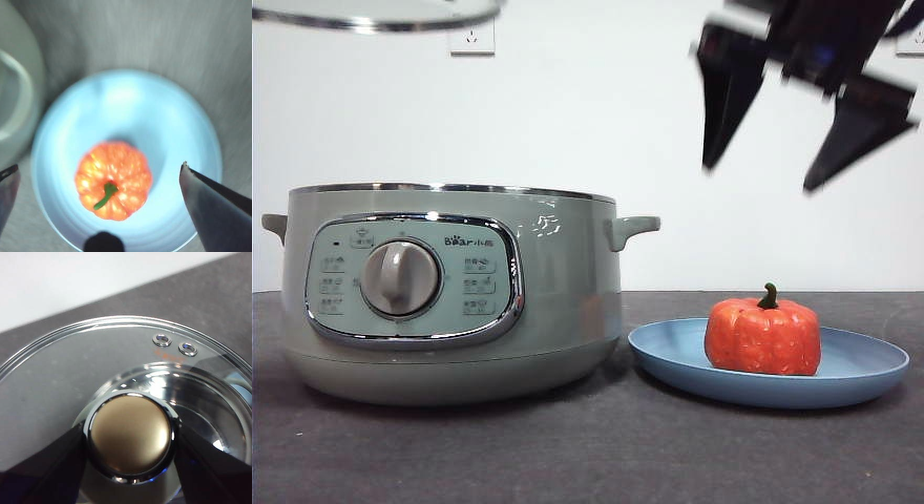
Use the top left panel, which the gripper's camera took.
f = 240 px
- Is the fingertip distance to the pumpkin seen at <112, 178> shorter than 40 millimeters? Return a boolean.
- False
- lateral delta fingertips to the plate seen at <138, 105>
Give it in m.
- About 0.046 meters right.
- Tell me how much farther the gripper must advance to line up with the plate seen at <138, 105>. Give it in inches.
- The plate seen at <138, 105> is 6.2 inches ahead.
